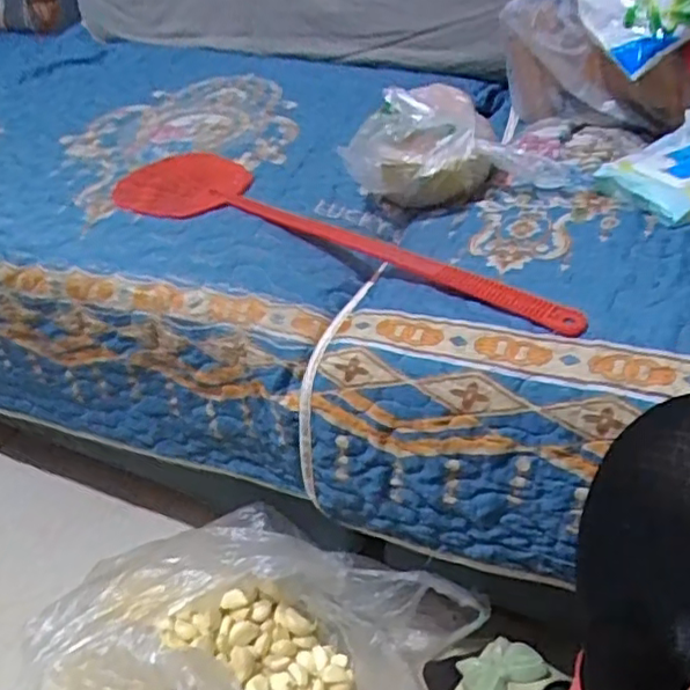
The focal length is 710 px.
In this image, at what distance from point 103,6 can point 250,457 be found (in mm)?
758

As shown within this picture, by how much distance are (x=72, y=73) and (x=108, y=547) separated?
62.3cm

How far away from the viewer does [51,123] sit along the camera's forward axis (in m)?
0.871

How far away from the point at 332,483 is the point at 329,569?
11.4 centimetres

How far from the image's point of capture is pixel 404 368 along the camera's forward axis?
554 millimetres

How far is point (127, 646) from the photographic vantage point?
2.028 feet

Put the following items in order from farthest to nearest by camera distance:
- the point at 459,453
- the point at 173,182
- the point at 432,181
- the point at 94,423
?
1. the point at 94,423
2. the point at 173,182
3. the point at 432,181
4. the point at 459,453

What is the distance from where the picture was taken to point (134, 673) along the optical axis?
2.001 feet

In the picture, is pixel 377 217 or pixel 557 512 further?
pixel 377 217

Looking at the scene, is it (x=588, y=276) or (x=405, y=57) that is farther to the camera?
(x=405, y=57)

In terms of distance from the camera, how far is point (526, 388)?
1.714 feet

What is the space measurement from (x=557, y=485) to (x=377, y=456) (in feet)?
0.472

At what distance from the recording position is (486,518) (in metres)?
0.583

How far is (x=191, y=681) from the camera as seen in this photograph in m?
0.562

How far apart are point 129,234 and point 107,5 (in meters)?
0.563

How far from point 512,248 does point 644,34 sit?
212 mm

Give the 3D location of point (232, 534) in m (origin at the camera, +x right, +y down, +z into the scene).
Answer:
(-0.109, 0.183, 0.686)

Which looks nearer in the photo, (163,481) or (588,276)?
(588,276)

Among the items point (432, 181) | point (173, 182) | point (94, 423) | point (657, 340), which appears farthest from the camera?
point (94, 423)

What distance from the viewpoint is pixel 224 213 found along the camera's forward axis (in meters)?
0.675

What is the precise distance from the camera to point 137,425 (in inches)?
29.80

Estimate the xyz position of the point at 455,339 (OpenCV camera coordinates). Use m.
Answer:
(0.086, -0.004, 0.549)

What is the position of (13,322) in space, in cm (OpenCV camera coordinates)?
(-34.3, -2.3, 73.1)
